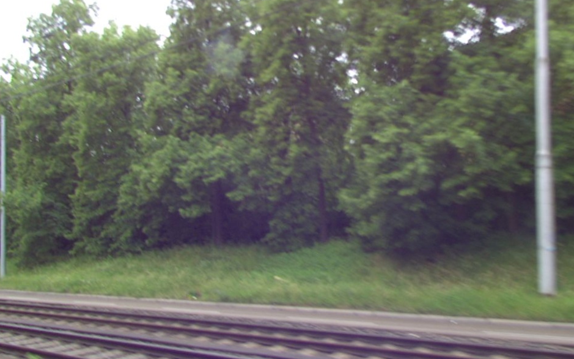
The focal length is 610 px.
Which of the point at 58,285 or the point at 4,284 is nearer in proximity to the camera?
the point at 58,285

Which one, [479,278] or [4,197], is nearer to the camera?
[479,278]

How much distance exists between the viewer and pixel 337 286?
74.4ft

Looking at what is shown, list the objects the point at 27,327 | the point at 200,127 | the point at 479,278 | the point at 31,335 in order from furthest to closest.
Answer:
the point at 200,127 → the point at 479,278 → the point at 27,327 → the point at 31,335

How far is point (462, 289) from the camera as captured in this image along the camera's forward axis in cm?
1916

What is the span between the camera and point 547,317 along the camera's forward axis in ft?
54.6

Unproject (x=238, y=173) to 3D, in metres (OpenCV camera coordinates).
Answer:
(-2.29, -0.26, 28.36)

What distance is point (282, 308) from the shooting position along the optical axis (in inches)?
882

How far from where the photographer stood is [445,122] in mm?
21803

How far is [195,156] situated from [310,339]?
62.6ft

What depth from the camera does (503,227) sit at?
3379 centimetres

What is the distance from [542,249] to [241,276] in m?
13.3

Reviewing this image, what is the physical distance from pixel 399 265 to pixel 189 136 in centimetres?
1368

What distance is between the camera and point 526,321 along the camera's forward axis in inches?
666

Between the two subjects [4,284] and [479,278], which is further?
[4,284]

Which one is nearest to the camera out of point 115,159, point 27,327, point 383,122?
point 27,327

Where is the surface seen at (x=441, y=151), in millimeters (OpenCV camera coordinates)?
(5354, -904, 21544)

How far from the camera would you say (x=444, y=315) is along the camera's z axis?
18.4 meters

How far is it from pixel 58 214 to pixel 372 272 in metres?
24.7

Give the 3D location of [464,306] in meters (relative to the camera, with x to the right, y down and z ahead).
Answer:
(5.35, 3.74, 18.29)

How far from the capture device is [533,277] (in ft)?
64.5

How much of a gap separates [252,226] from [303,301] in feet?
66.8

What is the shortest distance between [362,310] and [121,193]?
62.5 feet
